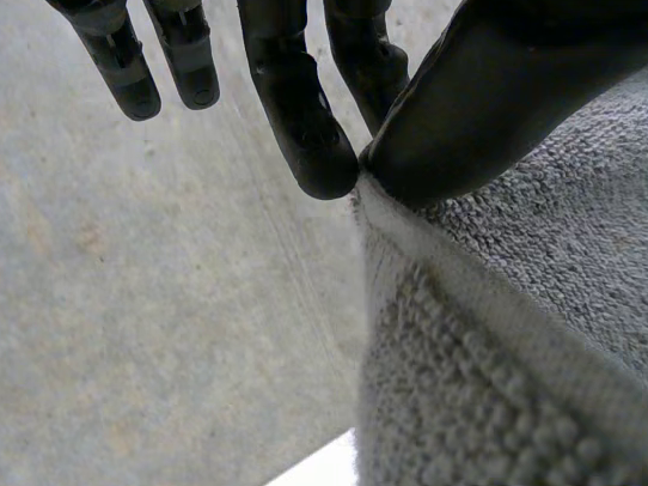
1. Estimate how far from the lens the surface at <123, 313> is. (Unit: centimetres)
62 cm
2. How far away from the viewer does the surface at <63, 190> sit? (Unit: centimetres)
62 cm
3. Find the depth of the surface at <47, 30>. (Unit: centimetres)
64 cm
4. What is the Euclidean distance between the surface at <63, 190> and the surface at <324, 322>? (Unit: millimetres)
405 mm
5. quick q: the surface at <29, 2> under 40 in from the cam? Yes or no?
yes
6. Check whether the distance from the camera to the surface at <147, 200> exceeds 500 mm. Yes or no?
yes
